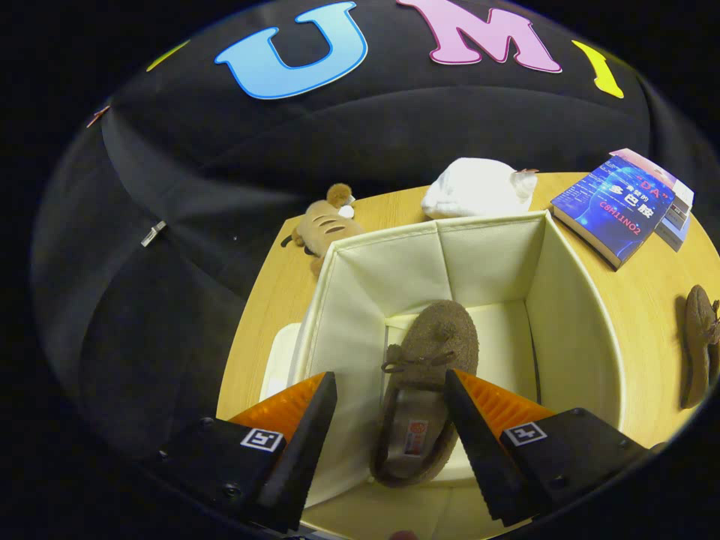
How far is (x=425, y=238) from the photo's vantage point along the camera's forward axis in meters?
0.20

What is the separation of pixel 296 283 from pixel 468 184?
34.6cm

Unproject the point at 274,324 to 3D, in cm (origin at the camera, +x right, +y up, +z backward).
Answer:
(-15.2, -10.6, -40.3)

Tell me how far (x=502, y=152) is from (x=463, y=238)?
1.529 feet

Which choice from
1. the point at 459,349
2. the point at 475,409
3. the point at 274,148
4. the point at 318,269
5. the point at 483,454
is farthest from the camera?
the point at 274,148

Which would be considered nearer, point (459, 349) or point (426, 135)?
point (459, 349)

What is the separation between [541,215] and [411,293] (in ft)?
0.54

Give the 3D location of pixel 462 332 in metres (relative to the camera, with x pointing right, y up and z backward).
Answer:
(0.098, -0.069, -0.215)

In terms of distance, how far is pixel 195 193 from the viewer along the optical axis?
59.8 cm

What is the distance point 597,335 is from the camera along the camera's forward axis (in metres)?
0.09

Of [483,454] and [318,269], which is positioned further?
[318,269]

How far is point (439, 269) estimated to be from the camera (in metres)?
0.23

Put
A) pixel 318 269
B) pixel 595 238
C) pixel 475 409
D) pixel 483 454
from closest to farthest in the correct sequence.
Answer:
pixel 483 454 → pixel 475 409 → pixel 595 238 → pixel 318 269

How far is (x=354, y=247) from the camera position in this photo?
0.705ft

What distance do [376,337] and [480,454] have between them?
0.663 ft

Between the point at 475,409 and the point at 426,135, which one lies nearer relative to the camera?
the point at 475,409

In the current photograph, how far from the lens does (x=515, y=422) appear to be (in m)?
0.07

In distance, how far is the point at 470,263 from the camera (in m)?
0.21

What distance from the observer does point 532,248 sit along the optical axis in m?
0.18

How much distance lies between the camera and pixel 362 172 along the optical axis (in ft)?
1.82

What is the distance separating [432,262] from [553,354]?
0.502ft

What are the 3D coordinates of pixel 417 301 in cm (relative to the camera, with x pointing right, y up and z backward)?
(6.6, -4.1, -27.7)

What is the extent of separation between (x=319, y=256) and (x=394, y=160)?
1.034 ft
